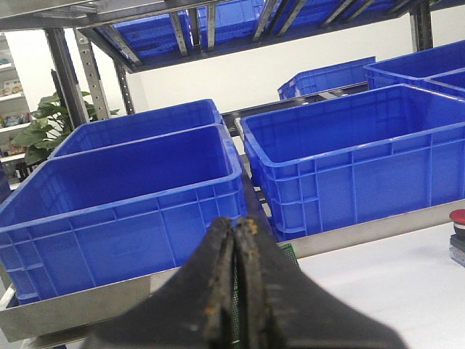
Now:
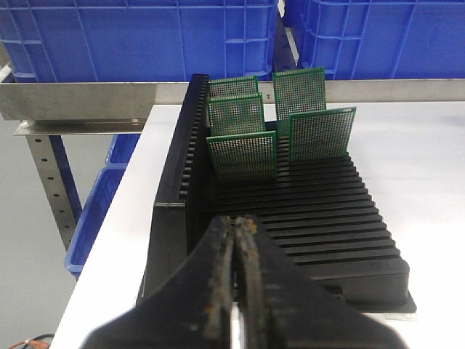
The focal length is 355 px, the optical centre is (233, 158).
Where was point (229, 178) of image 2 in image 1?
out of view
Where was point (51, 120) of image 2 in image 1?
[53, 332]
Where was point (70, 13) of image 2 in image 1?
[67, 235]
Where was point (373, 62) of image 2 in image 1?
[336, 213]
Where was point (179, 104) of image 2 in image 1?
hidden
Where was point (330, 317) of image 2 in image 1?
on the gripper
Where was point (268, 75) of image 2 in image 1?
hidden
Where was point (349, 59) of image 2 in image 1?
[315, 216]
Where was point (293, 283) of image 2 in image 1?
on the gripper
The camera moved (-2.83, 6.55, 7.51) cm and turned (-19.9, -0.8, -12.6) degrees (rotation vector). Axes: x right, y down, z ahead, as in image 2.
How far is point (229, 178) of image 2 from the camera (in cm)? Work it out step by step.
In image 1: out of view, so can't triangulate
Estimated depth: about 36.1 cm
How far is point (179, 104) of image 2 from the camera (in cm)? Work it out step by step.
In image 1: hidden, so can't triangulate
Estimated depth: about 59.0 cm
